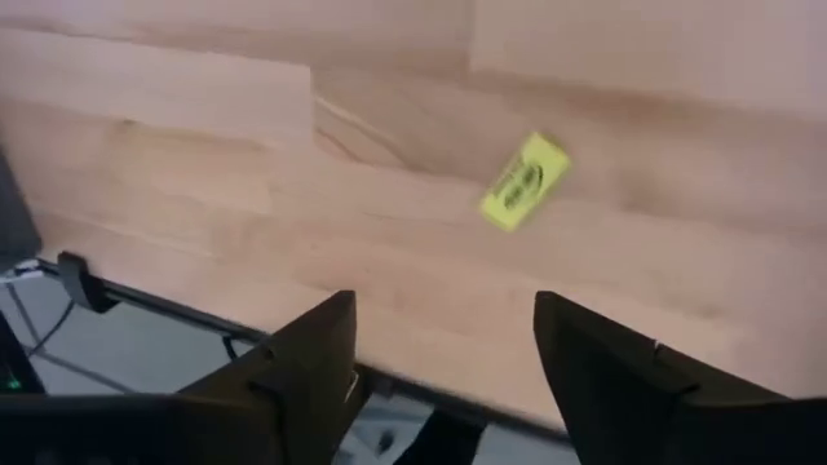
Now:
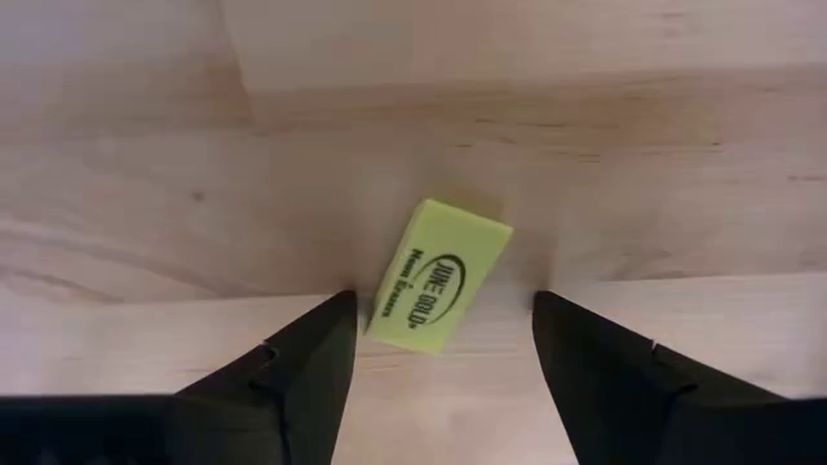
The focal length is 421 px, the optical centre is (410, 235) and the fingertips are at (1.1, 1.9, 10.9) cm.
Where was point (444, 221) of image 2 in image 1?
[539, 146]
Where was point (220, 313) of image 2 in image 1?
[406, 179]
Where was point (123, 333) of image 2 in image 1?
[354, 181]
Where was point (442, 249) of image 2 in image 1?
[534, 162]
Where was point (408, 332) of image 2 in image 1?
[502, 208]
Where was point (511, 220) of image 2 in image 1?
[572, 154]
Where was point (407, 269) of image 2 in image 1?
[515, 168]
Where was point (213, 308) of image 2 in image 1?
[403, 175]
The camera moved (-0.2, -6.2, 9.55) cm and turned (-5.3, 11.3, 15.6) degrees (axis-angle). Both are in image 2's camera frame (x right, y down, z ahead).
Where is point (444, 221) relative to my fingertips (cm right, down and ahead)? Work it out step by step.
In image 1: (539, 146)
Lens distortion: small
With the camera's turn undone = (539, 146) rotated by (5.3, -11.3, -15.6) degrees = (422, 88)
Parallax in y = 88 − 221 = -133 px
Pixels from centre = 88 − 235 = -147 px
Depth = (focal length × move down − pixels from centre × move ahead) / parallax = (421 × (-6.2) − (-147) × 9.55) / (-133) = (-2610.2 − (-1403.85)) / (-133) = -1206.35 / (-133) = 9.1 cm
Right of the camera = (x − centre x) × depth / focal length = (444 − 410) × 9.1 / 421 = 0.7 cm
Down from the camera = (y − centre y) × depth / focal length = (221 − 235) × 9.1 / 421 = -0.3 cm
Offset = (right, down, depth) − fingertips = (0.7, -0.3, 9.1) − (1.1, 1.9, 10.9) = (-0.4, -2.2, -1.8) cm
If I closed now, would that point be between the fingertips? no
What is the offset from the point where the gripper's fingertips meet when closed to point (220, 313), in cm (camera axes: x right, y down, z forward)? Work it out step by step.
In image 1: (406, 179)
Lens distortion: small
With the camera's turn undone = (406, 179) rotated by (5.3, -11.3, -15.6) degrees = (301, 152)
Parallax in y = 152 − 313 = -161 px
Pixels from centre = 152 − 235 = -83 px
Depth = (focal length × move down − pixels from centre × move ahead) / parallax = (421 × (-6.2) − (-83) × 9.55) / (-161) = (-2610.2 − (-792.65)) / (-161) = -1817.55 / (-161) = 11.3 cm
Right of the camera = (x − centre x) × depth / focal length = (220 − 410) × 11.3 / 421 = -5.1 cm
Down from the camera = (y − centre y) × depth / focal length = (313 − 235) × 11.3 / 421 = 2.1 cm
Offset = (right, down, depth) − fingertips = (-5.1, 2.1, 11.3) − (1.1, 1.9, 10.9) = (-6.2, 0.2, 0.4) cm
If I closed now, would that point be between the fingertips? no
